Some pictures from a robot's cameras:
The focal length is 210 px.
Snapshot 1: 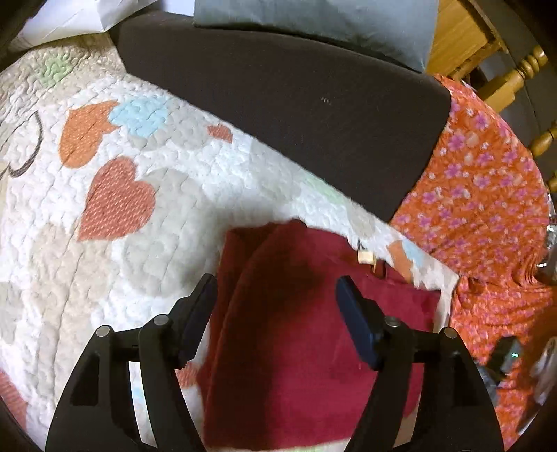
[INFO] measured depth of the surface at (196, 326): 8 centimeters
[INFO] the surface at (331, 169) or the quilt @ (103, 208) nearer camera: The quilt @ (103, 208)
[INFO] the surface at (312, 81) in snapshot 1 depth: 23 centimeters
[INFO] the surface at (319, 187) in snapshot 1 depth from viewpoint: 33 centimeters
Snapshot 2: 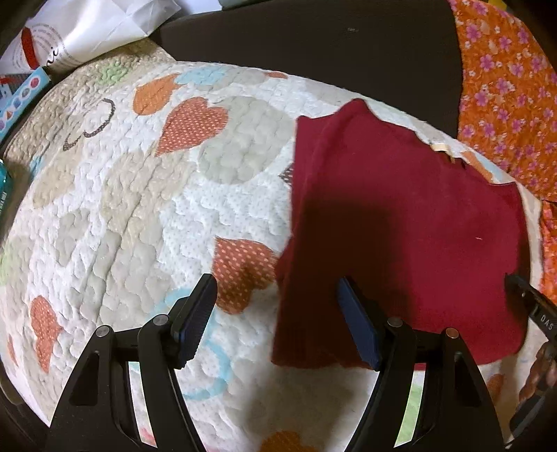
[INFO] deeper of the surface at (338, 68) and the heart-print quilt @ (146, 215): The surface at (338, 68)
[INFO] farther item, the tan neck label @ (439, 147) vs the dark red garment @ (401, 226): The tan neck label
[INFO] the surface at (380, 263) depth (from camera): 13 centimeters
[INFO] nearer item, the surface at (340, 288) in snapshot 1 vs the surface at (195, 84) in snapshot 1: The surface at (340, 288) in snapshot 1
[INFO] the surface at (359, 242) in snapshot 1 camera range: 32 centimeters
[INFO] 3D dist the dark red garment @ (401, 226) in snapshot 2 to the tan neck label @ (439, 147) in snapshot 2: 17 centimeters
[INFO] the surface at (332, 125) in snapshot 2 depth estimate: 18 centimeters
